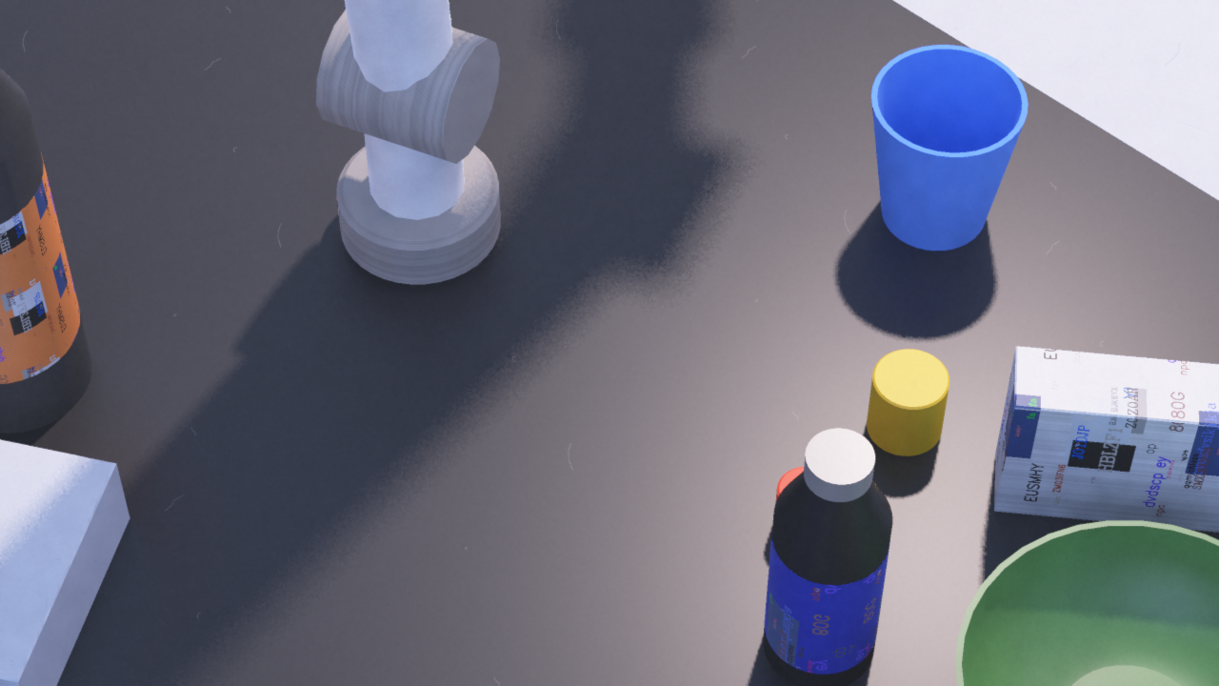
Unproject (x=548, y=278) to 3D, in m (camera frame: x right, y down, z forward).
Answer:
(-0.032, -0.034, 1.392)

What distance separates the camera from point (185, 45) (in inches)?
59.12

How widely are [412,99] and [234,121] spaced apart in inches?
8.00

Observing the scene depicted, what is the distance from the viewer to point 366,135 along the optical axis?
52.98 inches

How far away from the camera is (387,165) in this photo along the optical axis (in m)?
1.345

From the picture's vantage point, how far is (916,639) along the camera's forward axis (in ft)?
4.106

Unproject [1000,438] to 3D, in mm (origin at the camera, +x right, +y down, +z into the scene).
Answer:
(192, 47, 1298)

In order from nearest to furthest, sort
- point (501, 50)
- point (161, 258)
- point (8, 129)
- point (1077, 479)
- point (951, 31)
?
point (8, 129), point (1077, 479), point (161, 258), point (501, 50), point (951, 31)

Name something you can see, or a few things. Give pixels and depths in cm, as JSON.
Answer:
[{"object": "cylinder", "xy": [908, 402], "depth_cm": 129.0}]

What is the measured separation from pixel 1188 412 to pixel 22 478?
0.550m

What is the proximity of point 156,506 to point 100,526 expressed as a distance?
51 millimetres

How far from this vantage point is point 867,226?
55.73 inches

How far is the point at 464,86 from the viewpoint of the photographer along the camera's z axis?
1301 mm

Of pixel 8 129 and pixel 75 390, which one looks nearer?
pixel 8 129

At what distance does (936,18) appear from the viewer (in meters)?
2.397

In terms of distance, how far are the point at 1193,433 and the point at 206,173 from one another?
551 millimetres

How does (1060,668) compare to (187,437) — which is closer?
(1060,668)

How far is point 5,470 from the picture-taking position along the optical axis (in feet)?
4.120
